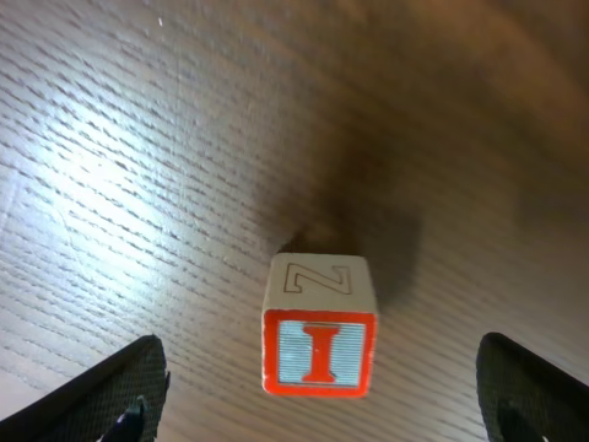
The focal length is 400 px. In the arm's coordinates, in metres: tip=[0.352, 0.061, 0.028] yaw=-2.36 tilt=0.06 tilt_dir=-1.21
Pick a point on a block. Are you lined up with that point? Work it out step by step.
Block: pixel (320, 296)
Where the gripper would land: (313, 337)
Offset right in the image: about 0.002 m
Offset up in the image: about 0.009 m
Image right, in the arm's axes = (cos(yaw), sin(yaw)) = (cos(-2.36), sin(-2.36)) = (-0.710, -0.704)
Image up, in the arm's axes = (-sin(yaw), cos(yaw)) = (0.704, -0.710)
Move = offset right * image right + offset up * image up = 0.002 * (-0.710, -0.704) + 0.009 * (0.704, -0.710) = (0.005, -0.008) m
New position = tip + move = (0.352, 0.061) + (0.005, -0.008) = (0.357, 0.053) m
Distance to move = sqrt(0.005^2 + (-0.008)^2) = 0.009 m
Lined up (within 0.02 m)? 0.009 < 0.02, so yes
